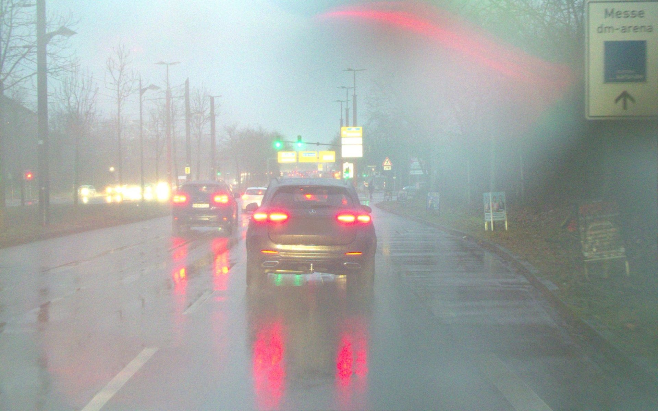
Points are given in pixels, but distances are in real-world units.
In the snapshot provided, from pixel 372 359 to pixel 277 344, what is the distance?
51.4 inches

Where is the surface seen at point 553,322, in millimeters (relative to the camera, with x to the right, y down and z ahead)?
(3233, 1713, 16714)

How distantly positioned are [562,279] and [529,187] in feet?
4.57

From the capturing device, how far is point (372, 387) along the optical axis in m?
15.9

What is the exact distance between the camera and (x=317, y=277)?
16000 mm

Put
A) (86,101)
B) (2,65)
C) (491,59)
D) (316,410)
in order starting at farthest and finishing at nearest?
1. (86,101)
2. (2,65)
3. (491,59)
4. (316,410)

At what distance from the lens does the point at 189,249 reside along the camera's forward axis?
15.9 meters

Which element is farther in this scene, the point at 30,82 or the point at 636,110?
the point at 30,82

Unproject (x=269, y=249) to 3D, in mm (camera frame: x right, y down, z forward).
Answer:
(-778, 644, 15958)

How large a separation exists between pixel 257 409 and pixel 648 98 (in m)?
6.93

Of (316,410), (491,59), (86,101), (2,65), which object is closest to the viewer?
(316,410)

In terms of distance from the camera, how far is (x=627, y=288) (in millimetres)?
16364

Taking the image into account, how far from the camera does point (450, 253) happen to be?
16.0 m

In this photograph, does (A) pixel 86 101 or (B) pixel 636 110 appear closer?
(B) pixel 636 110

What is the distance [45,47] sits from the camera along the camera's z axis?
1245 inches

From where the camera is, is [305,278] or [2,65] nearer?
[305,278]

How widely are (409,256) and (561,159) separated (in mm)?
2756

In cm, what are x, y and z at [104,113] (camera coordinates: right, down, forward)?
(-805, -318, 4252)

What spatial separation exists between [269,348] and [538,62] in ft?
18.1

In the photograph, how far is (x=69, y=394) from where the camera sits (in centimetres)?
831

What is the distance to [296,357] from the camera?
52.2ft

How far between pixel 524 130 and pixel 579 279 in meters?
2.44

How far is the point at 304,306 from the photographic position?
16021 mm
